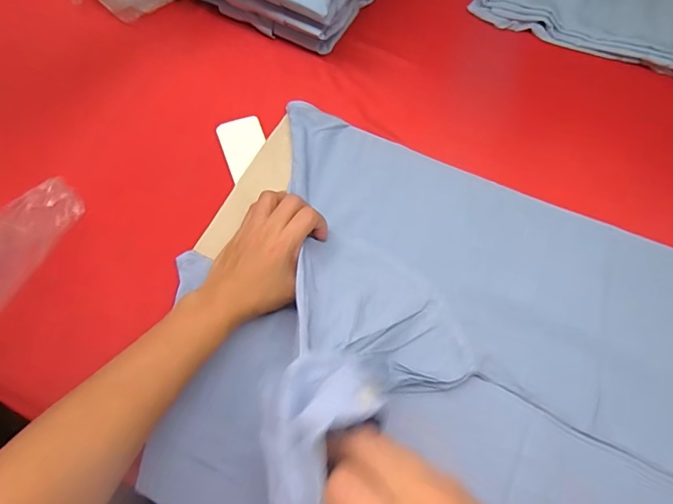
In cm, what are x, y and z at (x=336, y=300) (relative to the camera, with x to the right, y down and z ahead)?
(0.2, 4.1, 40.4)

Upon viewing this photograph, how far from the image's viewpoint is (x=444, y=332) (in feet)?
1.349

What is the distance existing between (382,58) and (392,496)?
1.623 feet

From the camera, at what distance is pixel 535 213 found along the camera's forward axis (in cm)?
45.3

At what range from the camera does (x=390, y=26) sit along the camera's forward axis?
1.833 feet

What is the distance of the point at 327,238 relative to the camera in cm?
45.1

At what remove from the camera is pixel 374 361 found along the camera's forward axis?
38.6 centimetres

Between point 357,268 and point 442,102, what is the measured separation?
10.35 inches

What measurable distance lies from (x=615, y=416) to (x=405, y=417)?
0.186 metres

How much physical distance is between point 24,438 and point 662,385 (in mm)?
501

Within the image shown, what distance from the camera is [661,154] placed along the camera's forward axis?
19.09 inches

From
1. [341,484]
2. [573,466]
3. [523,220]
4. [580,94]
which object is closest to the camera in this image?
[341,484]

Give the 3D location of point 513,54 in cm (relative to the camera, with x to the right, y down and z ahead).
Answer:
(23.4, -26.0, 53.9)

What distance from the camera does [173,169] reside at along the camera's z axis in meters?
0.525

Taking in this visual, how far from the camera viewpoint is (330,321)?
1.272ft

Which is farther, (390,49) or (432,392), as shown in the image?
(390,49)

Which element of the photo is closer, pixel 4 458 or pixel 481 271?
pixel 4 458

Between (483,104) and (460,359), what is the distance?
1.070 ft

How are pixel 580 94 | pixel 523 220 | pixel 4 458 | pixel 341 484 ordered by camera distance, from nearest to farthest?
pixel 341 484 → pixel 4 458 → pixel 523 220 → pixel 580 94

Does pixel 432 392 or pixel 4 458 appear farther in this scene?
pixel 432 392

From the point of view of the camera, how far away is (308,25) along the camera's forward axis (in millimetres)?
493

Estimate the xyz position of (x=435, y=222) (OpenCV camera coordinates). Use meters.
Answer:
(0.105, -0.033, 0.454)

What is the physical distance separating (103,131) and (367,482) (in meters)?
0.492
